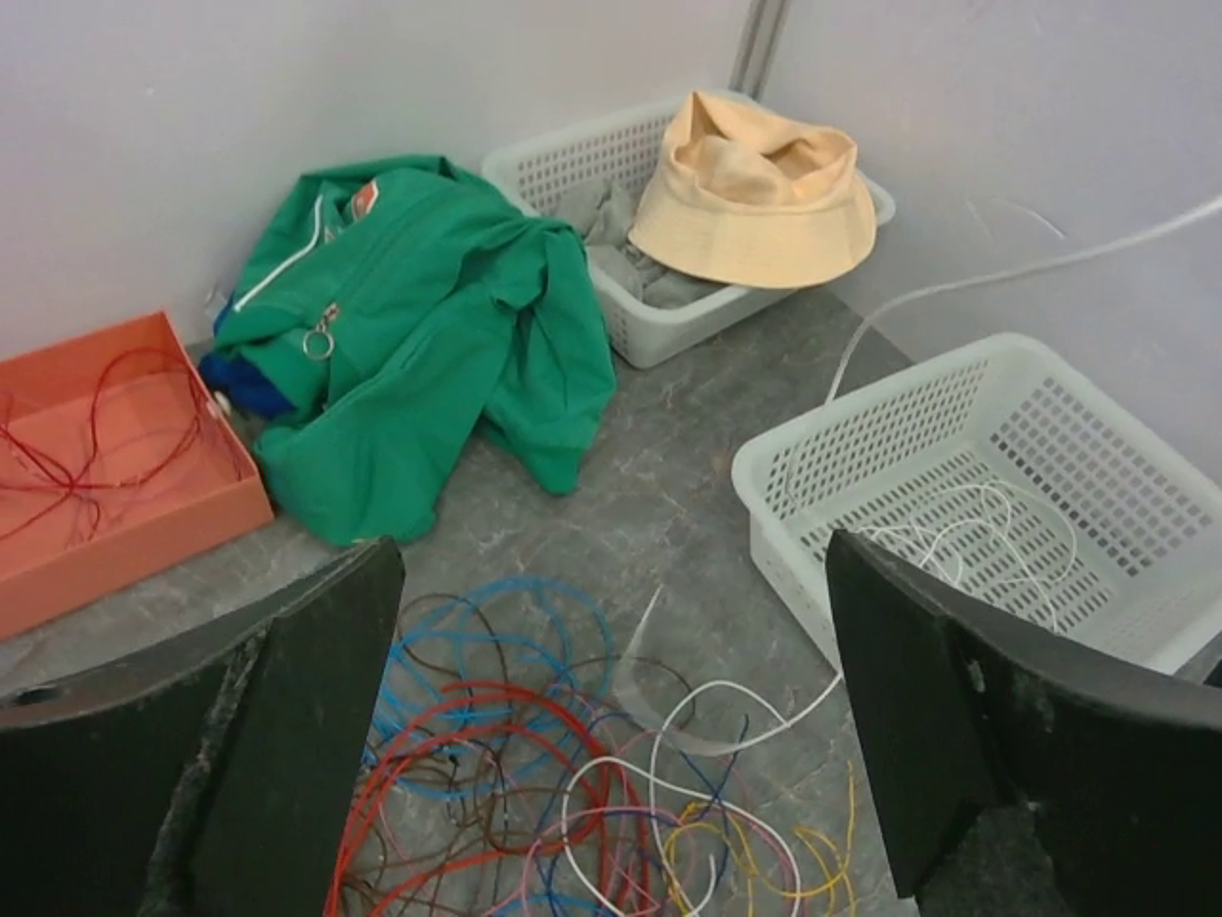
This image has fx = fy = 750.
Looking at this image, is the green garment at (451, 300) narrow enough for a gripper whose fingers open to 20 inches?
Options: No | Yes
Yes
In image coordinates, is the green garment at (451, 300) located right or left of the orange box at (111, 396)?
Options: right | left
right
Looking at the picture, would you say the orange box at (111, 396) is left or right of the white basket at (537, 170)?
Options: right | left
left
